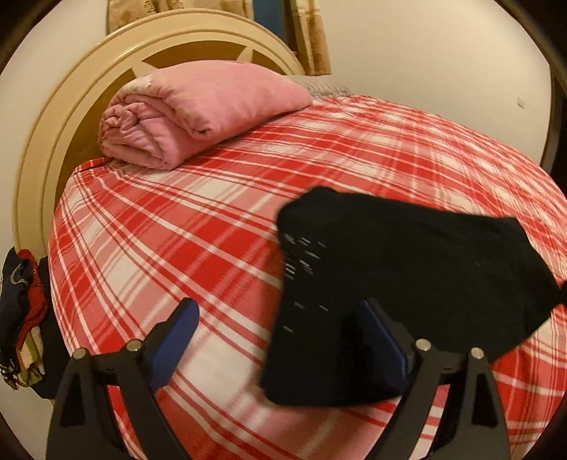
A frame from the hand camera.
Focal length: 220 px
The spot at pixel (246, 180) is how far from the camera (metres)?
About 0.296m.
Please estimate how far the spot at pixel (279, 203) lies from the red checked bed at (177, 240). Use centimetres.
About 12.4cm.
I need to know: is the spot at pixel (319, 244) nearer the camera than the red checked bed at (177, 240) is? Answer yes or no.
Yes.
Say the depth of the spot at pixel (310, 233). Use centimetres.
About 15.6cm.
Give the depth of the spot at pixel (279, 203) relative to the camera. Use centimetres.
About 25.1cm.
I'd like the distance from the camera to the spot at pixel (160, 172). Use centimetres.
About 36.5cm.
